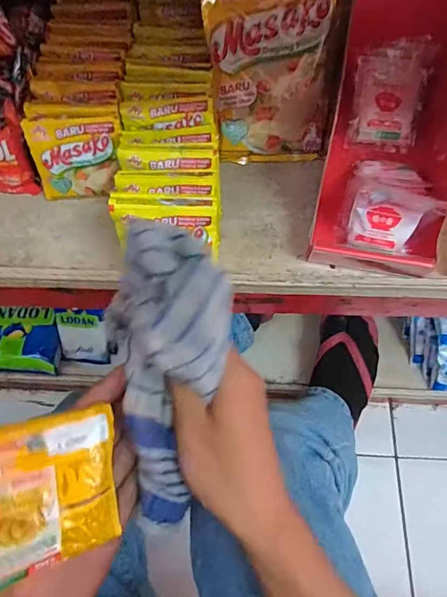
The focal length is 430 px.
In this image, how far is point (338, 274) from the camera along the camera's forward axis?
39.3 centimetres

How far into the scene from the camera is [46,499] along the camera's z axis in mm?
221

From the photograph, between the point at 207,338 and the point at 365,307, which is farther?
the point at 365,307

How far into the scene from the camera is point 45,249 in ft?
1.368

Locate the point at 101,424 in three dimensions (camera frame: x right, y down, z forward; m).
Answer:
(-0.070, 0.072, 0.243)

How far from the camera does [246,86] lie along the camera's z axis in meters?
0.413

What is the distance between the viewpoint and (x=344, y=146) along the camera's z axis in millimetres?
455

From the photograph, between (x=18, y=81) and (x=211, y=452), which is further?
(x=18, y=81)

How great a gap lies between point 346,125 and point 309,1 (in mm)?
119

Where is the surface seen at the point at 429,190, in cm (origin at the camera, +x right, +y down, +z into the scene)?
(19.0, -10.0, 39.4)

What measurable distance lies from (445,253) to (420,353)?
1.422 ft

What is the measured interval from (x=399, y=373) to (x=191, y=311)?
0.671 m

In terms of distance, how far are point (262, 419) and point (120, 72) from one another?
0.356 metres

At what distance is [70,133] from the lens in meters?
0.396

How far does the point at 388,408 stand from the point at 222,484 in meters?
0.650

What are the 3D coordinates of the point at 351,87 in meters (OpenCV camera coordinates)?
(0.132, -0.217, 0.441)

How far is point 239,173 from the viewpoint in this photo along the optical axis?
447 millimetres

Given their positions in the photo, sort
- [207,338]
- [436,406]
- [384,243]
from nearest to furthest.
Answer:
[207,338] < [384,243] < [436,406]

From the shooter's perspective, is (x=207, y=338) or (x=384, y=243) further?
(x=384, y=243)

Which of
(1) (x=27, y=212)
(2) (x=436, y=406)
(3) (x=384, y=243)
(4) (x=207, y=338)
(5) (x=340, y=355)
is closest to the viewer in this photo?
(4) (x=207, y=338)

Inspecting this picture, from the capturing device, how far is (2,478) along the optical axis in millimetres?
209

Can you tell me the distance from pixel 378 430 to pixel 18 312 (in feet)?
2.289

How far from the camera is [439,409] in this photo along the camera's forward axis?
2.666 ft
